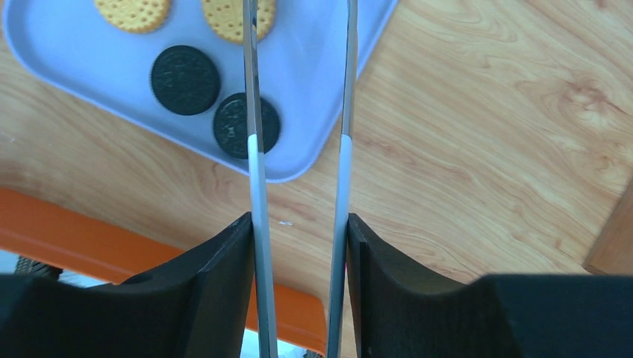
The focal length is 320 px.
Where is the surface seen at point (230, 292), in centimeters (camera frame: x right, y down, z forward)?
(-2.6, 3.6, 10.0)

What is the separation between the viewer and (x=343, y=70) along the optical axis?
0.23 meters

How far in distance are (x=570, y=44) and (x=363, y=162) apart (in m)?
0.18

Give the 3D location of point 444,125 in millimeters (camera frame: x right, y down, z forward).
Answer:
(101, -40, 248)

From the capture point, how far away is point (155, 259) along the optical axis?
0.23 m

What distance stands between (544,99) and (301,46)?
7.61 inches

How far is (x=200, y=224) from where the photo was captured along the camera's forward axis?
25.3 centimetres

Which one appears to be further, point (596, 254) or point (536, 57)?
point (596, 254)

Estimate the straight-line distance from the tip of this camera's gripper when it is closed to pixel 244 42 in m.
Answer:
0.10

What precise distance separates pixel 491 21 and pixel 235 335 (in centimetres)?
26.2

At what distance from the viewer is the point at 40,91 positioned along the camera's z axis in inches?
8.87

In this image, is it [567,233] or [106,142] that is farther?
[567,233]

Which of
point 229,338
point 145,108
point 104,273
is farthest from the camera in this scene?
point 145,108

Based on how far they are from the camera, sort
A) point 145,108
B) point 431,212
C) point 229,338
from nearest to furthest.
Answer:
point 229,338 < point 145,108 < point 431,212

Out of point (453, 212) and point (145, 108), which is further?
point (453, 212)

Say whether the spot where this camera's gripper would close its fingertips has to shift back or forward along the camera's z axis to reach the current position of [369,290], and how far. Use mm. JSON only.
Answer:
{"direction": "back", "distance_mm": 62}

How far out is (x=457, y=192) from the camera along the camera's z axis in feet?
0.86

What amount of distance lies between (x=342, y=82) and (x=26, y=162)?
0.24 metres

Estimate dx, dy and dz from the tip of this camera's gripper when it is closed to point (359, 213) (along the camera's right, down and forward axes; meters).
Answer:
(0.043, 0.010, 0.111)

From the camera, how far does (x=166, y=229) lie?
25.2 centimetres

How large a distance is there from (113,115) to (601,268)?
40.9cm

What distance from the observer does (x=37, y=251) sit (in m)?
0.19

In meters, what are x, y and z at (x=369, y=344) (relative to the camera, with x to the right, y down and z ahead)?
(0.015, 0.046, 0.088)

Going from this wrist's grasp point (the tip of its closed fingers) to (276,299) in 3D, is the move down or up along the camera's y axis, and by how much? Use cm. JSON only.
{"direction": "down", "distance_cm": 7.5}

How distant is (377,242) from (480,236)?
0.695 ft

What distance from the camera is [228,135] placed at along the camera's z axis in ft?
0.74

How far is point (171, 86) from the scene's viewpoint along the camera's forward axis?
0.22 meters
